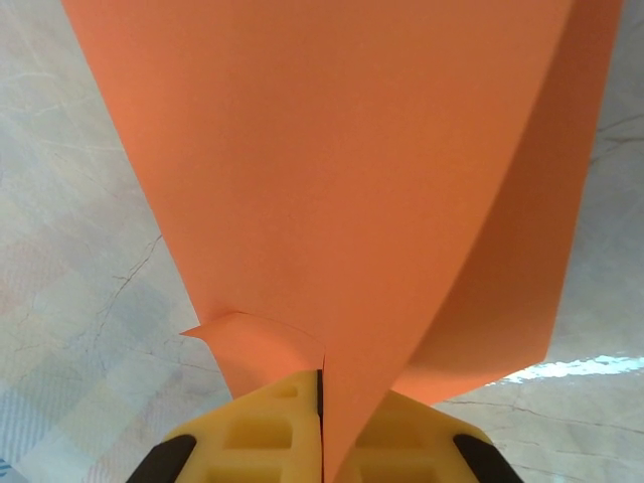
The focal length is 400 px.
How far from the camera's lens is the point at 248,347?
121 mm

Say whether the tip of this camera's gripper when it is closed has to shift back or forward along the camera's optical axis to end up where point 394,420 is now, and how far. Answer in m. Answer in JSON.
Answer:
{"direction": "back", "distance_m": 0.025}

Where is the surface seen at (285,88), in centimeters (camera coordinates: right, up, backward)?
(-0.6, 2.7, -7.0)

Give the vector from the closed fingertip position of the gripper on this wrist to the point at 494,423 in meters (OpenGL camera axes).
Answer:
(0.044, -0.011, -0.007)

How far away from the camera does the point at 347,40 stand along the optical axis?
61mm

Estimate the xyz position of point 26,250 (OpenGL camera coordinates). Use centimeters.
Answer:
(-11.3, -0.3, -15.3)

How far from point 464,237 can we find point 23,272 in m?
0.178

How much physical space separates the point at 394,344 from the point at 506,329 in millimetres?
24

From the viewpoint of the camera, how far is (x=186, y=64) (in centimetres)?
7.5

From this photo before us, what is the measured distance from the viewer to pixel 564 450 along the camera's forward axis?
0.312ft

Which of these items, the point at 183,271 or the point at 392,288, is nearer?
the point at 392,288

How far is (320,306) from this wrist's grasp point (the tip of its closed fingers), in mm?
20

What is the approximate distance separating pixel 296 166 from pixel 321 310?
3.7 cm

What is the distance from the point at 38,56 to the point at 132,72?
32 millimetres

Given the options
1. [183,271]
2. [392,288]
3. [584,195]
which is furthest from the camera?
[183,271]

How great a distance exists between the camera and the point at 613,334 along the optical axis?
0.242 feet

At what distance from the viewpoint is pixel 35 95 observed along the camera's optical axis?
0.102 metres

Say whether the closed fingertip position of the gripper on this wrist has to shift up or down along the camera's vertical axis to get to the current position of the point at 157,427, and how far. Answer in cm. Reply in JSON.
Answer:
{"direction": "down", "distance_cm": 5.9}

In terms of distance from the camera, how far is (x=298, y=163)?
0.254 ft

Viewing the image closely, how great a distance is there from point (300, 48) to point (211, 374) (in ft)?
0.395

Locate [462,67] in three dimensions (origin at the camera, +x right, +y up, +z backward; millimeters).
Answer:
(21, 25, -57)

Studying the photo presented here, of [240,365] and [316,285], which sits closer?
[316,285]

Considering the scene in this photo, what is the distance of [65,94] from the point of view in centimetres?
9.8

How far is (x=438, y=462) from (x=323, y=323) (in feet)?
0.156

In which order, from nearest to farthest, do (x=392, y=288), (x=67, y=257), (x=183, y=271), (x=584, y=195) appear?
(x=584, y=195)
(x=392, y=288)
(x=183, y=271)
(x=67, y=257)

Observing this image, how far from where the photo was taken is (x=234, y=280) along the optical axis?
0.106 metres
